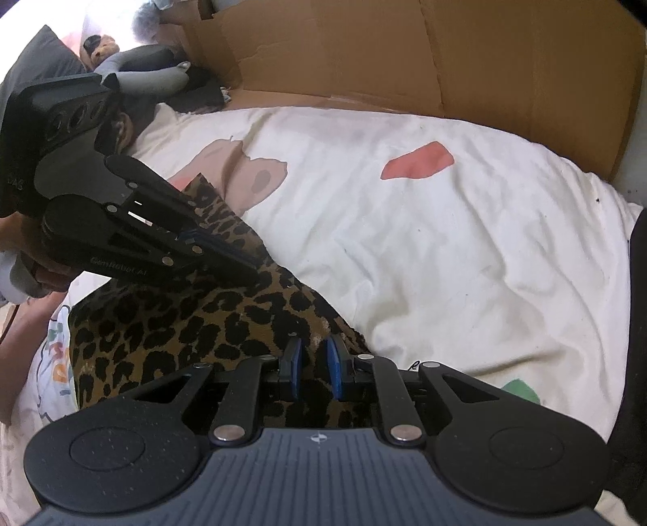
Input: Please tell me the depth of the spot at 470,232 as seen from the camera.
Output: 19.3 cm.
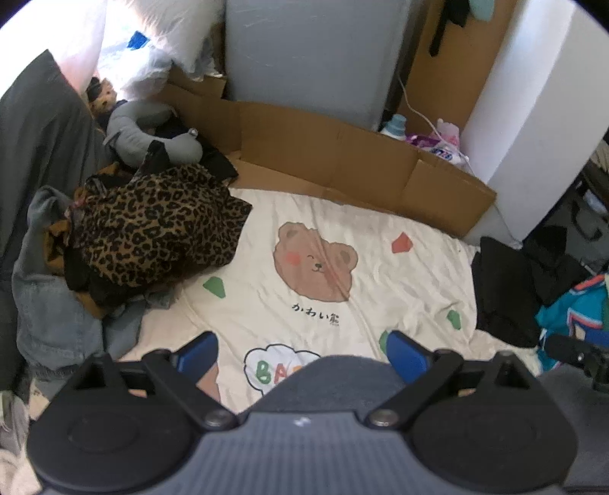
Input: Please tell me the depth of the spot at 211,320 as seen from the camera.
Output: 53.2 cm.
